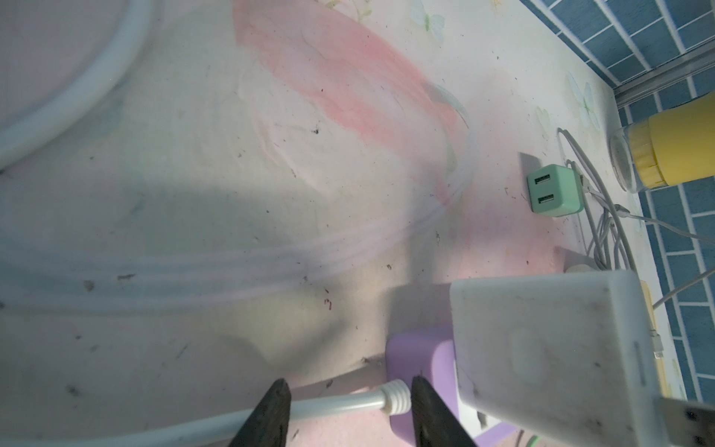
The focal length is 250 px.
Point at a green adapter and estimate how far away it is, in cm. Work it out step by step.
Position in the image: (555, 182)
Edge pixels: (529, 194), (581, 186)
Span in the image = sqrt((581 - 529)^2 + (194 - 186)^2) = 53 px
Real span ≈ 4.9 cm
Depth = focal length * real span / span in the image = 250 * 4.9 / 53 = 23.1 cm
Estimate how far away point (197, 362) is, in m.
0.089
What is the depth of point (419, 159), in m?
0.168
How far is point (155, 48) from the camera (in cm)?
9.7
